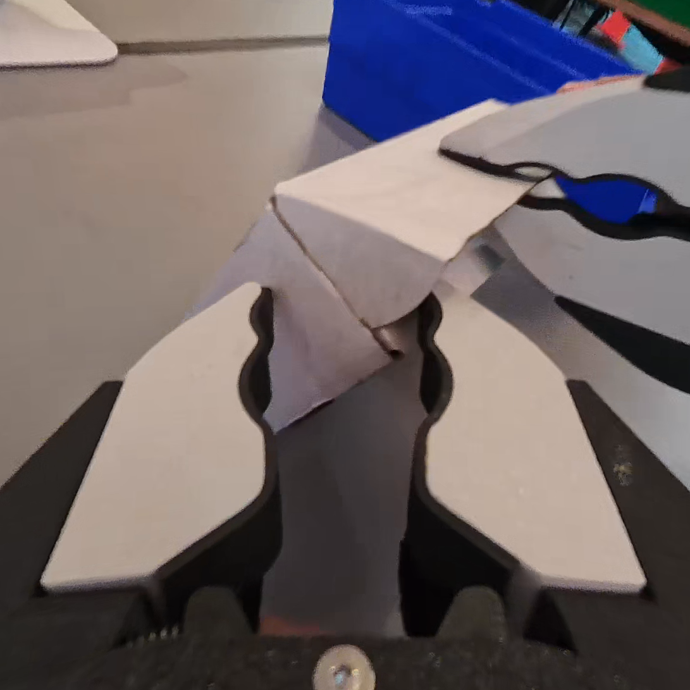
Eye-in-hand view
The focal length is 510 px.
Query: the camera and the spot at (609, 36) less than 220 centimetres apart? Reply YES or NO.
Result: NO
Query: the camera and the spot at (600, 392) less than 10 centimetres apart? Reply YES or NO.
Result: NO
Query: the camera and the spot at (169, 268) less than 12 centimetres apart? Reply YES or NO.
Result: NO
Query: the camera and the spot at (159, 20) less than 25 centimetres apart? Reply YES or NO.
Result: NO
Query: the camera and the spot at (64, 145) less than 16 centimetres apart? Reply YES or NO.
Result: NO
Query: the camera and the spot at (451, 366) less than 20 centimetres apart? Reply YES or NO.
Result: YES
